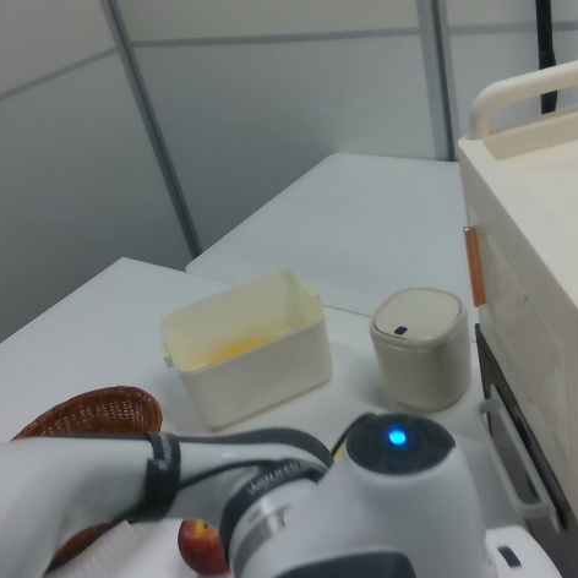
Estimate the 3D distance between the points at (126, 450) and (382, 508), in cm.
18.5
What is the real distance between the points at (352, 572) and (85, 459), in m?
0.187
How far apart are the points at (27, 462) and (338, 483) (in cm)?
19.2
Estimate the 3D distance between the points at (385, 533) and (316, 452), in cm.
12.0
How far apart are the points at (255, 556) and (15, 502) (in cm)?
15.7
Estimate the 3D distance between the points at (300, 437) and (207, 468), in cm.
8.0
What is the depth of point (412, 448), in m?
0.477
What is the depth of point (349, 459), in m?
0.482
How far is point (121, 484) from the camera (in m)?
0.519
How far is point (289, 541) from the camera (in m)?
0.475
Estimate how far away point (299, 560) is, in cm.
46.5
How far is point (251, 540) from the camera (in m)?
0.497
